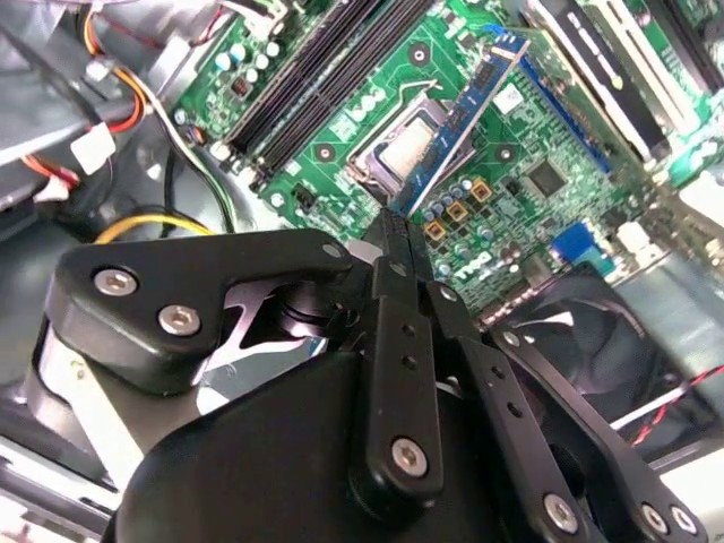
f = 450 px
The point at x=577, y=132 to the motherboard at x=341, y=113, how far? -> roughly 0.136 m
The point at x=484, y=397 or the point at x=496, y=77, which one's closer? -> the point at x=484, y=397
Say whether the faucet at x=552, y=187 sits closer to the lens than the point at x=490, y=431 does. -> faucet not found
